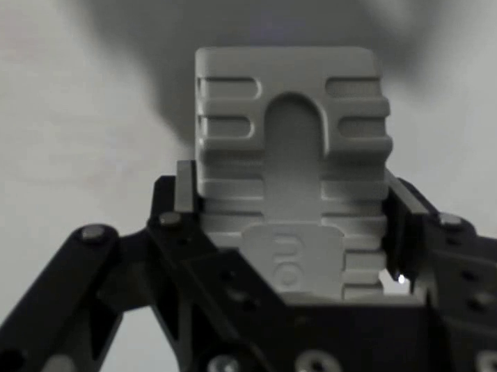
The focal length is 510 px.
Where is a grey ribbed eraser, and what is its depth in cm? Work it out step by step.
Position in the image: (294, 143)
Opposite edges: (293, 47), (293, 292)
Span in the image = 292 - 47 = 245 px
Real span ~ 7.1 cm
Depth = focal length * real span / span in the image = 510 * 7.1 / 245 = 14.8 cm
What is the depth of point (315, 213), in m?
0.145
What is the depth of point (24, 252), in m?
0.216
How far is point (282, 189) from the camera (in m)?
0.145
